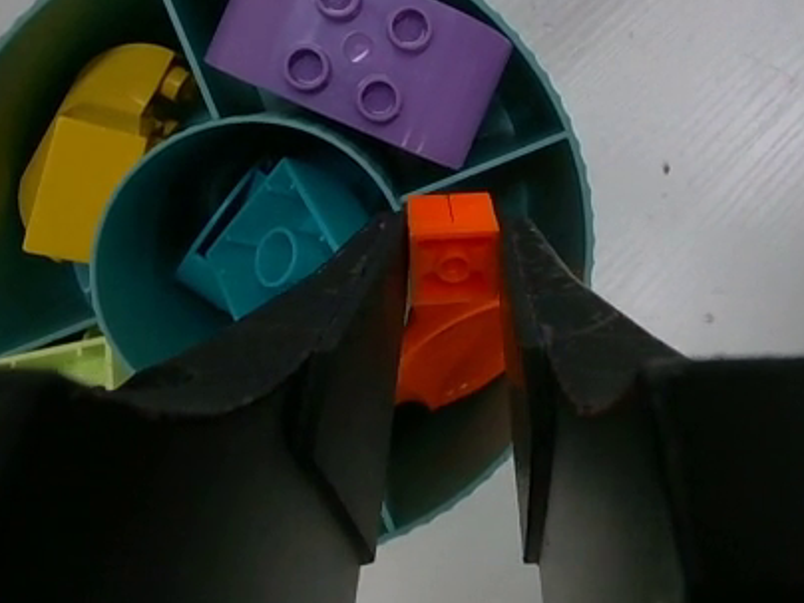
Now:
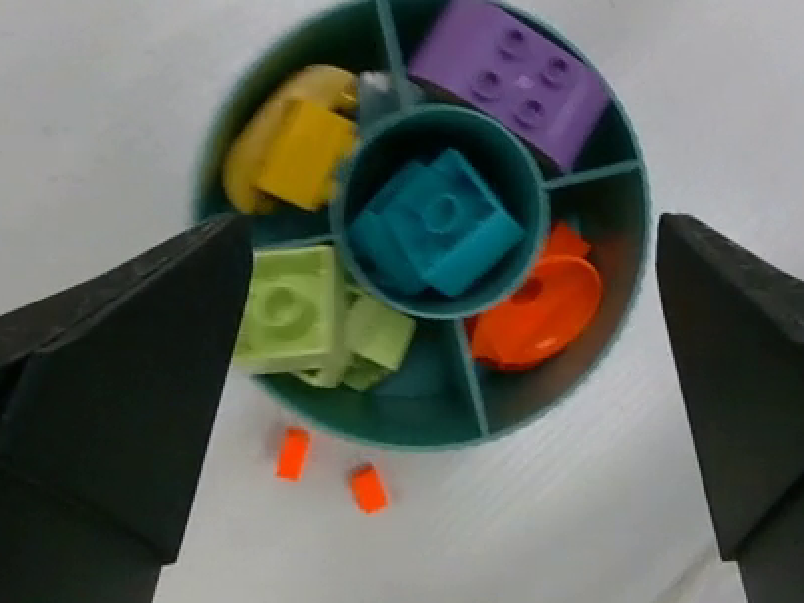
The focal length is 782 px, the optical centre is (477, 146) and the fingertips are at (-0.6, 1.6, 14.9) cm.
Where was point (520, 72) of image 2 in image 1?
[353, 41]
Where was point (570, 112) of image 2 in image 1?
[439, 85]
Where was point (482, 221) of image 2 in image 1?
[320, 267]
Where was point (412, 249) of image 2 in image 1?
[250, 309]
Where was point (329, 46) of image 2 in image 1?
[127, 20]
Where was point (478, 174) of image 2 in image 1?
[316, 193]
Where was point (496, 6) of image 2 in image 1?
out of view
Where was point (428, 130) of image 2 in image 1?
[243, 140]
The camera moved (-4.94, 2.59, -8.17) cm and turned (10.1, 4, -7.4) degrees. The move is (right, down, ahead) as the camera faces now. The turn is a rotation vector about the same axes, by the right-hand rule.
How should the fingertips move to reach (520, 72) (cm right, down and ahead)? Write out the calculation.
Match in image 1: (353, 41)
Lens distortion: small
Corrected for the turn = (353, 41) rotated by (-10.1, -4, 7.4) degrees = (304, 160)
Disparity in x = 304 - 520 = -216 px
Pixels from centre = 304 - 477 = -173 px
Depth = (focal length · move right - pixels from centre · move ahead) / disparity = (782 · (-4.94) - (-173) · (-8.17)) / (-216) = (-3863.08 - 1413.41) / (-216) = -5276.49 / (-216) = 24.4 cm
Right of the camera = (x - centre x) · depth / focal length = (520 - 477) · 24.4 / 782 = 1.3 cm
Down from the camera = (y - centre y) · depth / focal length = (72 - 146) · 24.4 / 782 = -2.3 cm
Offset = (right, down, depth) - fingertips = (1.3, -2.3, 24.4) - (-0.6, 1.6, 14.9) = (1.9, -3.9, 9.5) cm
Between the fingers? no
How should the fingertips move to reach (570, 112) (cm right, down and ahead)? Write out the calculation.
Match in image 1: (439, 85)
Lens distortion: small
Corrected for the turn = (439, 85) rotated by (-10.1, -4, 7.4) degrees = (383, 215)
Disparity in x = 383 - 570 = -187 px
Pixels from centre = 383 - 477 = -94 px
Depth = (focal length · move right - pixels from centre · move ahead) / disparity = (782 · (-4.94) - (-94) · (-8.17)) / (-187) = (-3863.08 - 767.98) / (-187) = -4631.06 / (-187) = 24.8 cm
Right of the camera = (x - centre x) · depth / focal length = (570 - 477) · 24.8 / 782 = 2.9 cm
Down from the camera = (y - centre y) · depth / focal length = (112 - 146) · 24.8 / 782 = -1.1 cm
Offset = (right, down, depth) - fingertips = (2.9, -1.1, 24.8) - (-0.6, 1.6, 14.9) = (3.5, -2.7, 9.9) cm
Between the fingers? no
